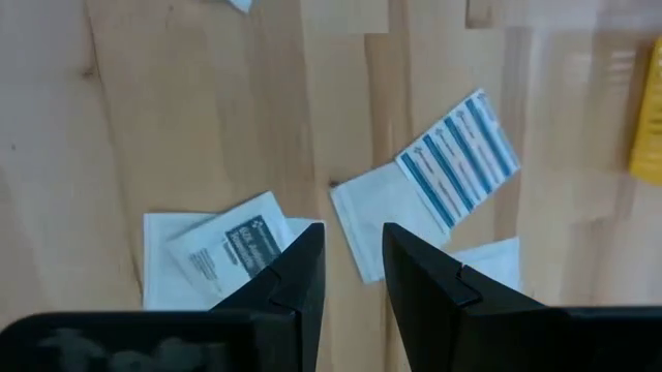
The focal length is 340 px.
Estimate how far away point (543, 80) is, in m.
0.196
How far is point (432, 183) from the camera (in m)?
0.194
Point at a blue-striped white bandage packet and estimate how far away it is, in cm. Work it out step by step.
Position in the image: (458, 163)
Opposite edges: (420, 196), (501, 127)
Apparent size = √((501 - 420)² + (196 - 127)²) = 106 px
Real size ≈ 6.3 cm
Distance = focal length × real size / apparent size = 340 × 6.3 / 106 = 20.2 cm
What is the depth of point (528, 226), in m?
0.221
